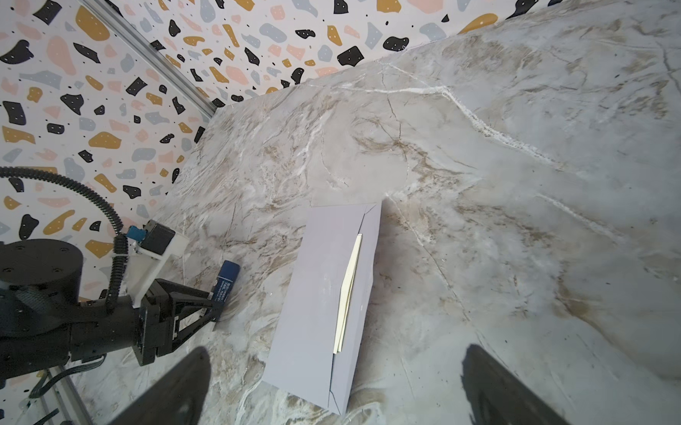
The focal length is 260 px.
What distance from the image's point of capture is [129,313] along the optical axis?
295 mm

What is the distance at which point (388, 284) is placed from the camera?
0.284 m

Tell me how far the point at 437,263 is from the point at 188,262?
45.8cm

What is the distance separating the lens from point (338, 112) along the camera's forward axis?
0.477 meters

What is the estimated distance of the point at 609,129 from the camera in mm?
248

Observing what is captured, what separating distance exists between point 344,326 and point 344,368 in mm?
37

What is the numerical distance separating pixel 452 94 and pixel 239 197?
1.335ft

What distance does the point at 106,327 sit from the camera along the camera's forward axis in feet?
0.907

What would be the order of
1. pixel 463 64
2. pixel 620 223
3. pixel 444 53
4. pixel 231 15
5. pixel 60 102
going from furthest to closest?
1. pixel 60 102
2. pixel 231 15
3. pixel 444 53
4. pixel 463 64
5. pixel 620 223

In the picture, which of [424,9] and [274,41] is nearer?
[424,9]

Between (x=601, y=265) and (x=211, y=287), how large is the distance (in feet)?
1.460

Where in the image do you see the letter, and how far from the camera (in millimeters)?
(347,295), 300 millimeters

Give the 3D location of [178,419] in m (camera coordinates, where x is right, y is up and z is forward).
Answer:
(-0.049, -0.059, 0.078)

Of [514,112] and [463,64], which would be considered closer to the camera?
[514,112]

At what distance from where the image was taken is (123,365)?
17.77 inches

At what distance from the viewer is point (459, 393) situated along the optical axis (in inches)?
8.40

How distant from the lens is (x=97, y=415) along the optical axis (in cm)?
42.6

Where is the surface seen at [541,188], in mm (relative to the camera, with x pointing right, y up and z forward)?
(194, 22, 253)
